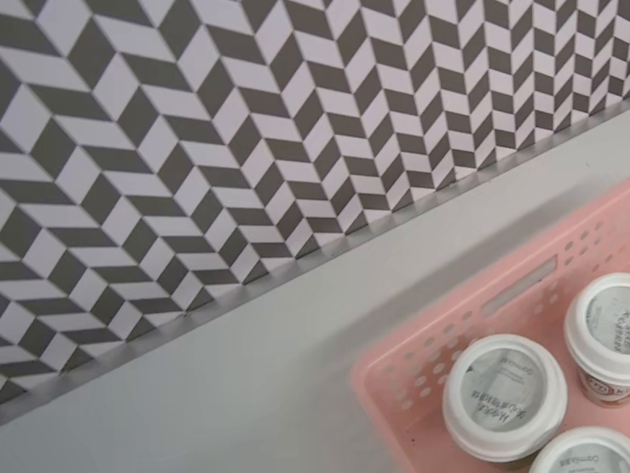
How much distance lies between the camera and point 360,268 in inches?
17.98

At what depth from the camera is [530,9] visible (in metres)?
0.410

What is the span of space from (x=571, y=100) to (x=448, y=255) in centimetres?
22.4

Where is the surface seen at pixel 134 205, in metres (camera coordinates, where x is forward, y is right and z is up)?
(0.431, -0.120, 0.018)

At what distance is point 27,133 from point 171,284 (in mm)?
146

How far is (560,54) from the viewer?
0.443m

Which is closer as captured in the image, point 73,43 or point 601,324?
point 601,324

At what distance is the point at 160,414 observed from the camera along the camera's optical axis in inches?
16.94

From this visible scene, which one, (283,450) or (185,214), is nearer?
(283,450)

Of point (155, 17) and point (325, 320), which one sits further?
point (325, 320)

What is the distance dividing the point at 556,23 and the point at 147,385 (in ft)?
1.506

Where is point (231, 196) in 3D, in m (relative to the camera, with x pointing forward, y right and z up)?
(0.447, -0.058, 0.027)

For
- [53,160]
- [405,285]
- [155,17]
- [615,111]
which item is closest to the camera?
[155,17]

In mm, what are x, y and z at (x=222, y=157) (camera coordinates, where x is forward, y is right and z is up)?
(425, -61, 54)

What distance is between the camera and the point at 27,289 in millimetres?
450

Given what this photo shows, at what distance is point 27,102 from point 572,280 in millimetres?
367

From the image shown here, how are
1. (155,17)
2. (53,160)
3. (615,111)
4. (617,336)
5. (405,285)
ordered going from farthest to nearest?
(615,111), (405,285), (53,160), (155,17), (617,336)

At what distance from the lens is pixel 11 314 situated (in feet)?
1.504

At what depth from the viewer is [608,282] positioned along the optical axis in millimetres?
272

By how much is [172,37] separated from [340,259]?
0.199m

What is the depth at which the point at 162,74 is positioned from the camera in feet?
1.247

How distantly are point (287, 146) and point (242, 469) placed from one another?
0.762 feet

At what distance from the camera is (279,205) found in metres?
0.465
